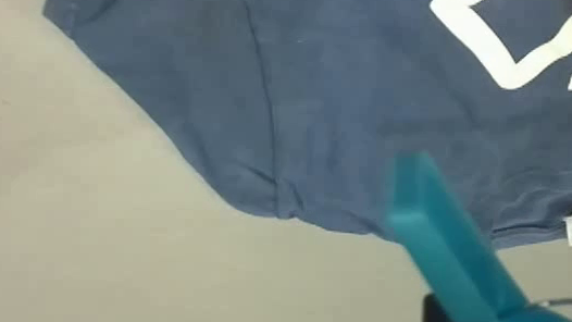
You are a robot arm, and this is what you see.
Measured from the camera, is pixel column 537, row 53 farther than pixel column 114, row 262? Reply YES or NO.
NO.

Need depth of pixel column 313, row 195 from the camera. Give it in centimetres.
51.3 centimeters.

What's the depth of pixel column 193, row 126 in this frame (centimetres)?
47.2 centimeters.

